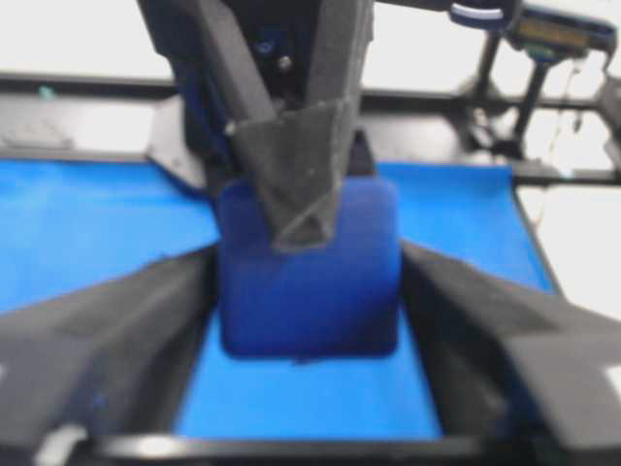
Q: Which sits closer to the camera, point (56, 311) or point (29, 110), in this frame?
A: point (56, 311)
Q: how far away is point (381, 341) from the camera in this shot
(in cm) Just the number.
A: 15.3
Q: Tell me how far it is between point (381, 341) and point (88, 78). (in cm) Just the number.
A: 74.0
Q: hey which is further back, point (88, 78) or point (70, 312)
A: point (88, 78)
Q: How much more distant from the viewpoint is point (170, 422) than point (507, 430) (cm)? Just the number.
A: 3.7
